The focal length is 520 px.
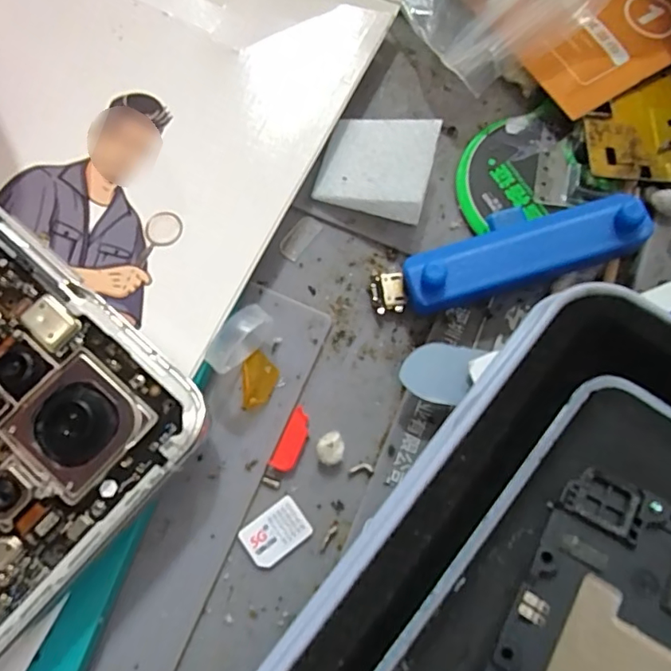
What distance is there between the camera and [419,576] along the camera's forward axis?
0.076 metres

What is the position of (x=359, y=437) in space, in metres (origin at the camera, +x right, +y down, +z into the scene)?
(0.005, 0.021, 0.108)

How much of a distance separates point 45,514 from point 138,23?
0.351ft

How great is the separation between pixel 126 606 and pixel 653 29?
176mm

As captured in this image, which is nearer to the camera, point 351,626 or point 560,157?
point 351,626

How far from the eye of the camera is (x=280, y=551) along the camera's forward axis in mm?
104

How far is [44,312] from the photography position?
3.93 inches

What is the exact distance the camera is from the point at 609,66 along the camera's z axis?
12.2 centimetres

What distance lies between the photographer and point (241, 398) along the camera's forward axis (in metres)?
0.110

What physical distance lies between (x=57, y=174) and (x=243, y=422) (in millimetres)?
67

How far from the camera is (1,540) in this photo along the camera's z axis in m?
0.090

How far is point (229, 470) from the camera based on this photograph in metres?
0.106

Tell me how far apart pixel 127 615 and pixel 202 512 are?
2.2cm

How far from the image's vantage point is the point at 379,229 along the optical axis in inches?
4.66

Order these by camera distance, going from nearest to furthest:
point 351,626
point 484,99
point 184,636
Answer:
point 351,626 < point 184,636 < point 484,99

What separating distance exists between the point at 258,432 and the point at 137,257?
44 mm

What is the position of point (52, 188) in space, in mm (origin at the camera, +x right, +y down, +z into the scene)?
(-61, -32, 114)

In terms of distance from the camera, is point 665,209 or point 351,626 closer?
point 351,626

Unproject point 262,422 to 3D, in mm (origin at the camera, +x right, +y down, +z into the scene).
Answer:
(-15, 18, 108)

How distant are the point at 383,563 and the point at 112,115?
105mm

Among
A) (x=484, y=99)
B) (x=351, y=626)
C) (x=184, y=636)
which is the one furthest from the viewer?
(x=484, y=99)

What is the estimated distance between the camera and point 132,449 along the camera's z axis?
0.307ft
